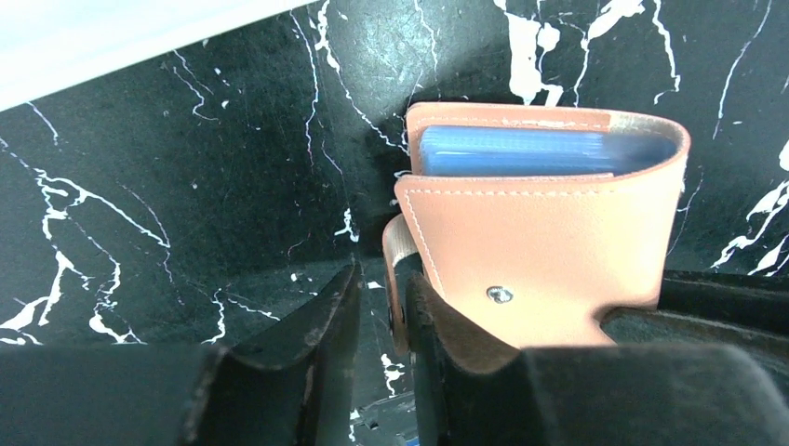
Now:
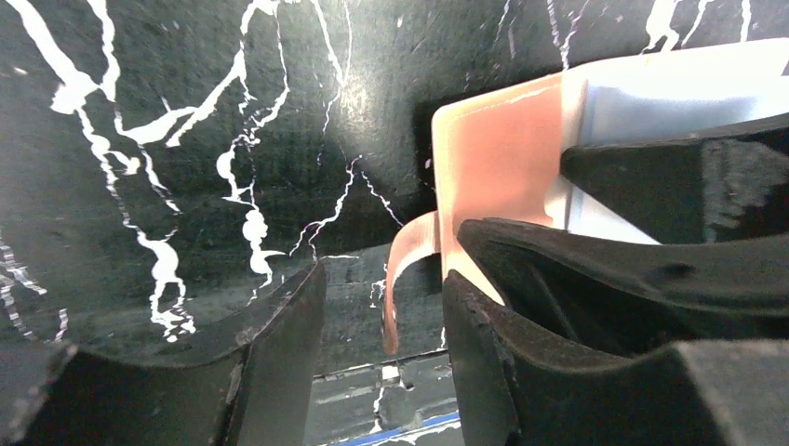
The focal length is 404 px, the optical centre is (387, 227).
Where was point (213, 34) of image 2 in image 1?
[25, 247]
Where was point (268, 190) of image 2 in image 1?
[147, 330]
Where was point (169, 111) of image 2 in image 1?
[25, 304]
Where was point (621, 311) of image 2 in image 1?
out of view
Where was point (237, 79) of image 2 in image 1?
[68, 269]
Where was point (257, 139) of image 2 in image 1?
[114, 302]
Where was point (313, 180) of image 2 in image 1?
[184, 315]
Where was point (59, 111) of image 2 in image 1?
out of view
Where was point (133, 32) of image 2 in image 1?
out of view
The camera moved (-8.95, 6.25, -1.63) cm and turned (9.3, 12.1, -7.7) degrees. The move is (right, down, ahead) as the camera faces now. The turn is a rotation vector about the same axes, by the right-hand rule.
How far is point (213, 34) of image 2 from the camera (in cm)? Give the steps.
Match in image 1: (25, 247)
Lens distortion: small
Corrected for the turn = (25, 247) rotated by (-9.3, -12.1, 7.7) degrees = (-179, 258)
Disparity in x = -179 - 213 = -392 px
Pixels from centre = -179 - 387 = -566 px
Depth = (focal length · move right - pixels from centre · move ahead) / disparity = (404 · (-8.95) - (-566) · (-1.63)) / (-392) = (-3615.8 - 922.58) / (-392) = -4538.38 / (-392) = 11.6 cm
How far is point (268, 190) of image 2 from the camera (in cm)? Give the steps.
Match in image 1: (147, 330)
Lens distortion: small
Corrected for the turn = (147, 330) rotated by (-9.3, -12.1, 7.7) degrees = (-27, 381)
Disparity in x = -27 - 268 = -295 px
Pixels from centre = -27 - 387 = -414 px
Depth = (focal length · move right - pixels from centre · move ahead) / disparity = (404 · (-8.95) - (-414) · (-1.63)) / (-295) = (-3615.8 - 674.82) / (-295) = -4290.62 / (-295) = 14.5 cm
